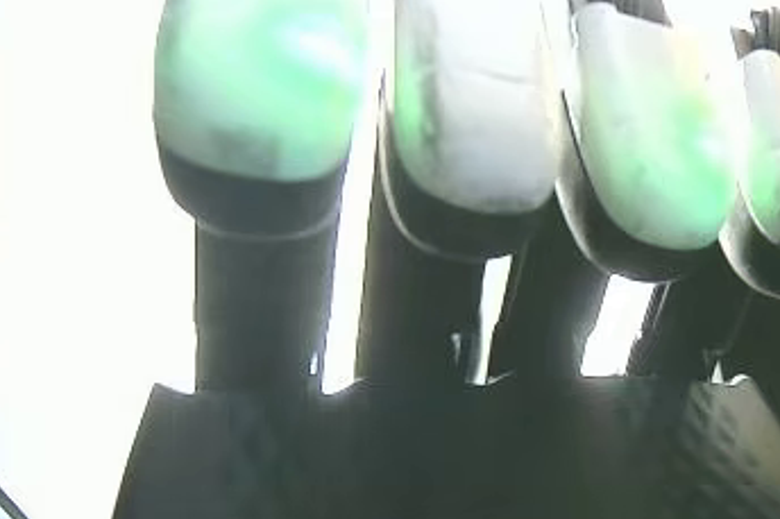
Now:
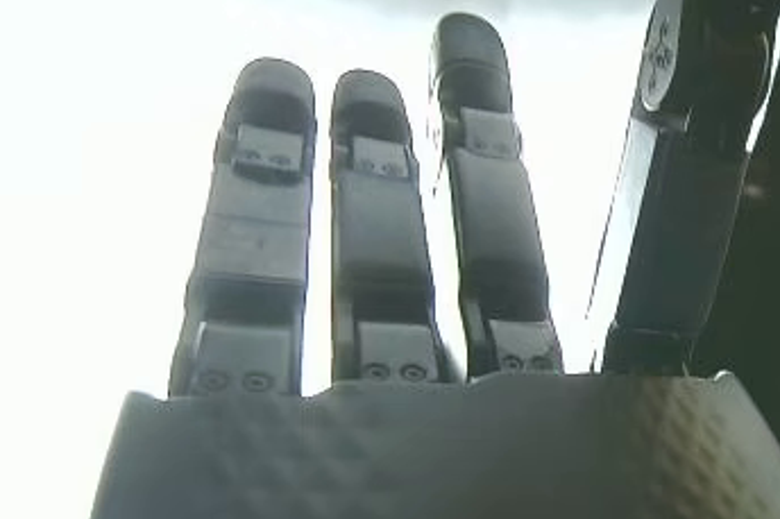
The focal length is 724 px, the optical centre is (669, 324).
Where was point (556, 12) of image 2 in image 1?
out of view
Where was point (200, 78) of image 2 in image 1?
out of view
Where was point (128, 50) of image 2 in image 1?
out of view
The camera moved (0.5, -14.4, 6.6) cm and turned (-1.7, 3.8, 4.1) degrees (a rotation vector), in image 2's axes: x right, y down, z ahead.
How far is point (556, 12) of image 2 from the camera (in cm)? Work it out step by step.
Same point in image 1: out of view, so can't triangulate
Depth by eye ≈ 40.3 cm
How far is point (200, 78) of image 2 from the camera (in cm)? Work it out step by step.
Same point in image 1: out of view, so can't triangulate
Depth by eye ≈ 29.4 cm
